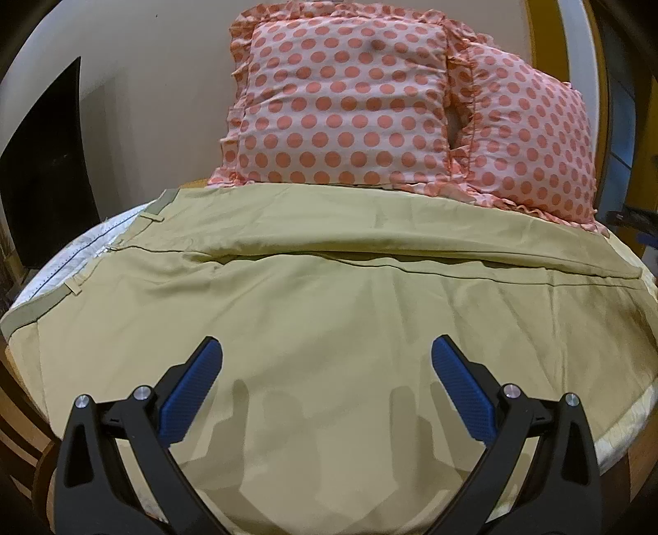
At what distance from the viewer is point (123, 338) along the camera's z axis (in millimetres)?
141

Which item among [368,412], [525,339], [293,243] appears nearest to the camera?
[368,412]

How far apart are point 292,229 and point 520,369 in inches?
9.83

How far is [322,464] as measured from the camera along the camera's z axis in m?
0.092

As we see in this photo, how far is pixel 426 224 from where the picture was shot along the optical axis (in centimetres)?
29.3

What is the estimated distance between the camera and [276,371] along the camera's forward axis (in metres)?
0.134

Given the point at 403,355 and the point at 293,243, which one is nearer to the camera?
the point at 403,355

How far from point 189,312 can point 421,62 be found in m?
0.549

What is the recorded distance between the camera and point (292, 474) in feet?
0.285

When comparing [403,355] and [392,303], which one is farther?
[392,303]

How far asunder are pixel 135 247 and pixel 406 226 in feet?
1.068

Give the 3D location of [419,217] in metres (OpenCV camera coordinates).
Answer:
(0.118, -0.068, 0.306)

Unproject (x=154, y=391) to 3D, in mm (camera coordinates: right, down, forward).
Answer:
(-58, 41, 62)

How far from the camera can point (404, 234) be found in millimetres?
225

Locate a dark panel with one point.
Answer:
(45, 164)

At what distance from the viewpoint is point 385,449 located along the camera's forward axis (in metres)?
0.097

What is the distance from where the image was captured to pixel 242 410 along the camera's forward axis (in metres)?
0.111

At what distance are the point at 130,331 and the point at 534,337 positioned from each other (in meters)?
0.312
